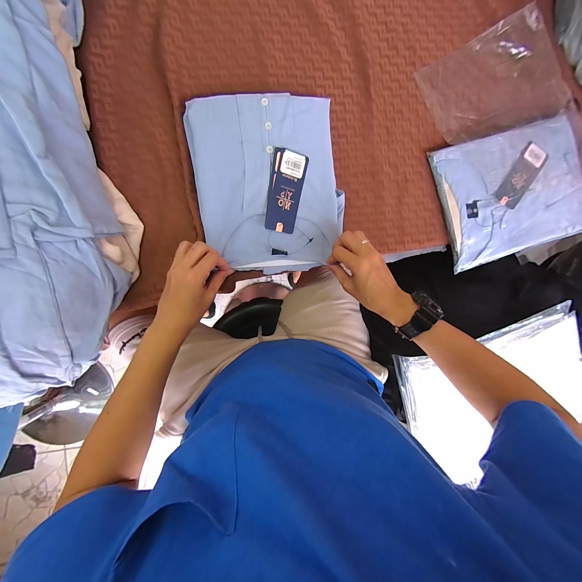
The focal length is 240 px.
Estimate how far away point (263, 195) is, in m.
0.364
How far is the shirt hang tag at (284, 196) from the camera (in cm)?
37.6
